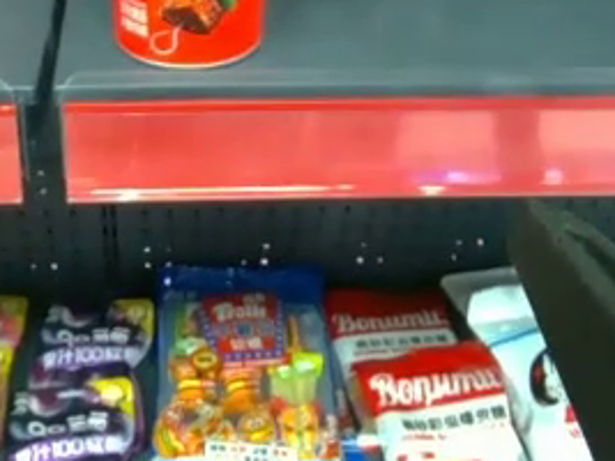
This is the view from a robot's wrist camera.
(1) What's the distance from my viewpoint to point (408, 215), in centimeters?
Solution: 79.6 cm.
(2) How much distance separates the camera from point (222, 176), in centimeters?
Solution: 30.4 cm.
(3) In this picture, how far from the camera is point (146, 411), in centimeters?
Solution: 63.8 cm.
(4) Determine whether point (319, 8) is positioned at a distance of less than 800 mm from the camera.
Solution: Yes.
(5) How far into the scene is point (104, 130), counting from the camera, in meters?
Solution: 0.289 m.
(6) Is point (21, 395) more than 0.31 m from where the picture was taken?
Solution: Yes.
